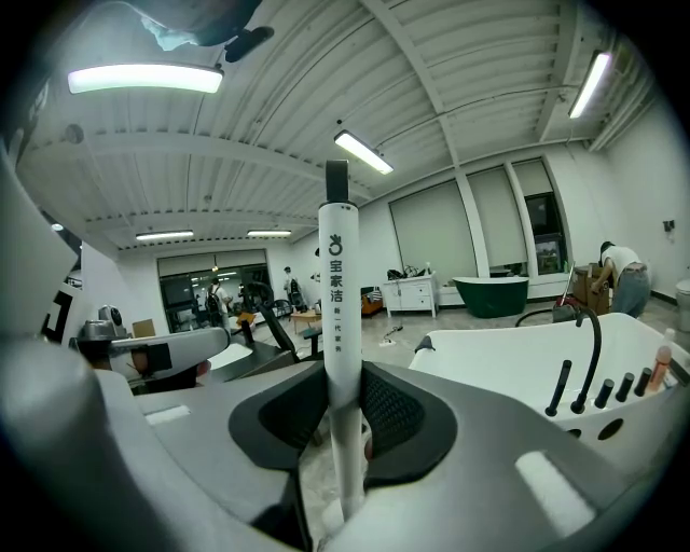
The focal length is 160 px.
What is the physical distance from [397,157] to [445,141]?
0.822 meters

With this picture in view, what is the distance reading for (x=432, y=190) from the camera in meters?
2.763

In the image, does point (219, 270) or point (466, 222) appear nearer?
point (466, 222)

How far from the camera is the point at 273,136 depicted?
1399 mm

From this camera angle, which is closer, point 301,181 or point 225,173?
point 225,173

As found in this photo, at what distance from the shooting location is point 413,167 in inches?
99.72

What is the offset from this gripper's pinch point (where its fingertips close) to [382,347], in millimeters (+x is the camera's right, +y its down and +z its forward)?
(494, 861, 1917)

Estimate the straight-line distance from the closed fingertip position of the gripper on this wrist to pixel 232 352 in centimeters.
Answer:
105.2

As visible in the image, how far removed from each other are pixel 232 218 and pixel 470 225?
458.7 cm

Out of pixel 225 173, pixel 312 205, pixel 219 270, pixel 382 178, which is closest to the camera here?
pixel 225 173

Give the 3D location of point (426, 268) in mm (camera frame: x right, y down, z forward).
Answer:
(1482, -181, 2780)

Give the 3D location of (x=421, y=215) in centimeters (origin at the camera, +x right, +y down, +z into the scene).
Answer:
(155.0, -131.1, 301.9)

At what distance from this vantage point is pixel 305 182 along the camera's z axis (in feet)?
8.335

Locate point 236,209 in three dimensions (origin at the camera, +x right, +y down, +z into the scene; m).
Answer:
(-2.175, -1.386, 2.738)

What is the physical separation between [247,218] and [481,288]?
4.404 meters

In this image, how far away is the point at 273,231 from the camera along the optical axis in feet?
11.980

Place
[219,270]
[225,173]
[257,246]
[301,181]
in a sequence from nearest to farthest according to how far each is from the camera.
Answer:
[225,173]
[301,181]
[219,270]
[257,246]

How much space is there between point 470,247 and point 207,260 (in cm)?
635.2

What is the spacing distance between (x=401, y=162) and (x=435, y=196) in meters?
0.984

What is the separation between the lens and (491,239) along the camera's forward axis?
7.417 ft

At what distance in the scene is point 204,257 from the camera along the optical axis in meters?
3.695

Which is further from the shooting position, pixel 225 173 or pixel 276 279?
pixel 276 279

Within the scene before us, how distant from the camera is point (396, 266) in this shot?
350.5cm

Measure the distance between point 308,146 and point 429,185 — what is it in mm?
2380

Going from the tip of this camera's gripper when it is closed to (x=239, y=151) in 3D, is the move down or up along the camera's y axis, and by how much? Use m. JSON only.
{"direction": "up", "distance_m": 1.466}

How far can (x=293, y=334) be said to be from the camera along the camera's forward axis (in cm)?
321.5

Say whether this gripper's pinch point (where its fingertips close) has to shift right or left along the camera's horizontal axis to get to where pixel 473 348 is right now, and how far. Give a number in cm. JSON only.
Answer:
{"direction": "right", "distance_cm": 78.7}
